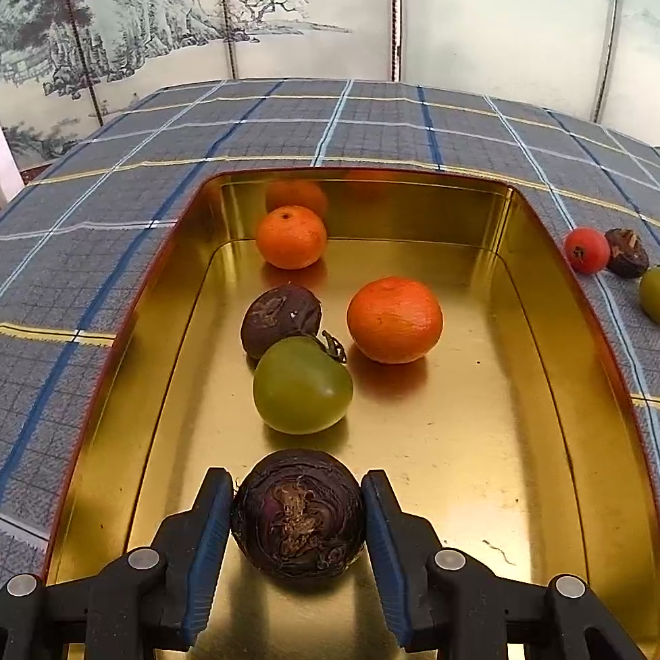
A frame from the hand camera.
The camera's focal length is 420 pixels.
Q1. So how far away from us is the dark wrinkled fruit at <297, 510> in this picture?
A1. approx. 114 mm

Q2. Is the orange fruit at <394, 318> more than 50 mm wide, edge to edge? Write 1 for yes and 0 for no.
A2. 0

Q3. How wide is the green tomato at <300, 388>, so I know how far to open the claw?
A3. approx. 36 mm

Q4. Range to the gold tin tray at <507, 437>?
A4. approx. 156 mm

